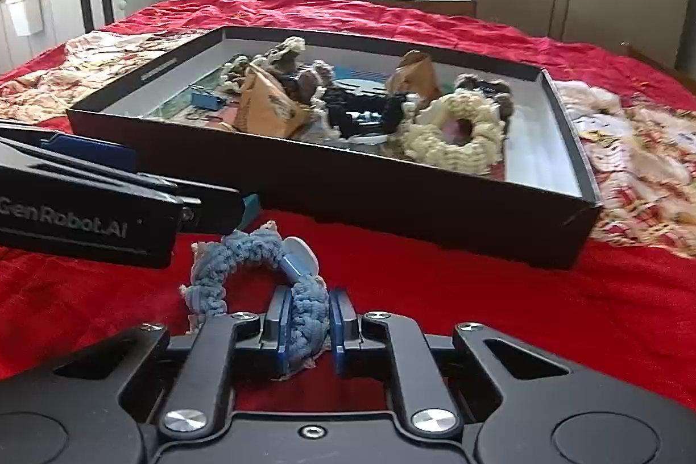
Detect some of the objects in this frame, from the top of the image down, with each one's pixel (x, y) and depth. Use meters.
1. cream knitted scrunchie: [423, 142], 0.244 m
2. black shallow box: [547, 205], 0.170 m

